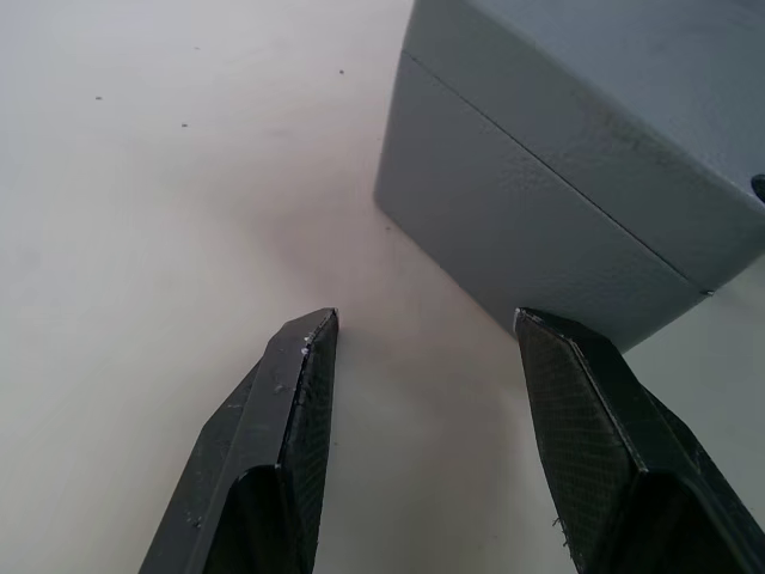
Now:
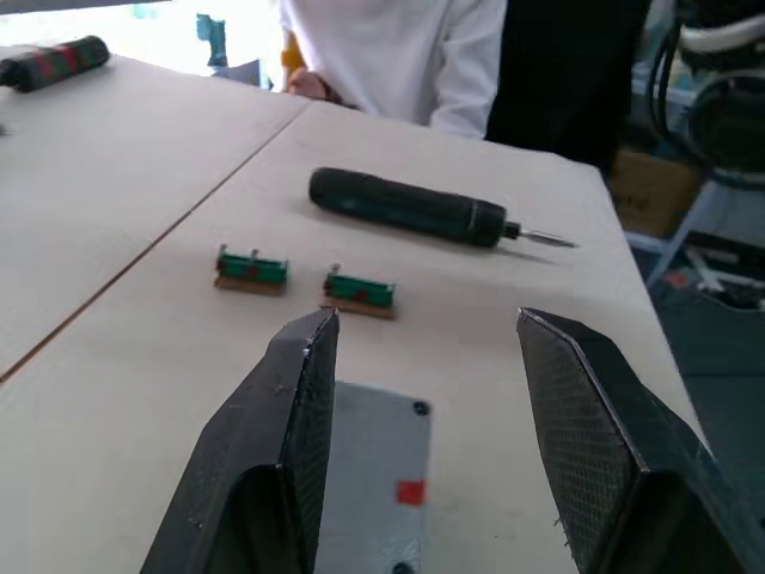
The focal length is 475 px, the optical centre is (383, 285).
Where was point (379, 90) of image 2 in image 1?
out of view
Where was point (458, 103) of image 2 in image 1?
out of view
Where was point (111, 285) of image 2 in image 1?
out of view
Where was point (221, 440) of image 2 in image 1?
on the gripper
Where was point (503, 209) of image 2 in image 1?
out of view
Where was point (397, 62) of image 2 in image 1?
out of view
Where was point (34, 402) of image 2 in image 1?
out of view
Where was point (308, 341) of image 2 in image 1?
on the gripper
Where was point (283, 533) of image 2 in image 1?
on the gripper
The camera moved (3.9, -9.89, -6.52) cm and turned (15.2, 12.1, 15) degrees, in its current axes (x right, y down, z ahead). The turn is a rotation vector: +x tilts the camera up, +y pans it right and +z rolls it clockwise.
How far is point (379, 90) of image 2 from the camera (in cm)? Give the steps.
Match in image 1: out of view, so can't triangulate
Depth ≈ 81.4 cm
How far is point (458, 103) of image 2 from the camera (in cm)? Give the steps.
Match in image 1: out of view, so can't triangulate
Depth ≈ 78.6 cm
